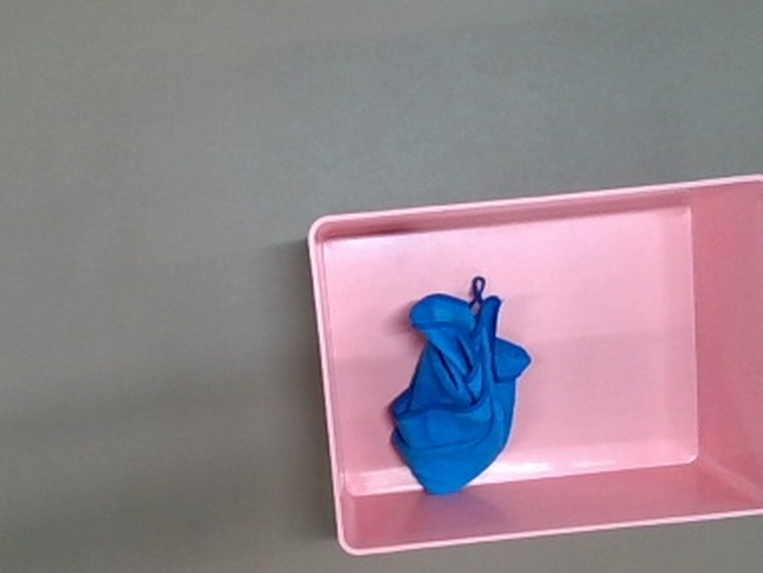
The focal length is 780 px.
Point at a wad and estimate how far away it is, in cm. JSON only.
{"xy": [458, 396], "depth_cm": 60.0}
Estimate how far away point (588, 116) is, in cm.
60.9
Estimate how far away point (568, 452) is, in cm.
64.9
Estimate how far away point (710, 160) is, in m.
0.614
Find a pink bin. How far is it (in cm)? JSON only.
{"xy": [738, 346], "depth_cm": 58.1}
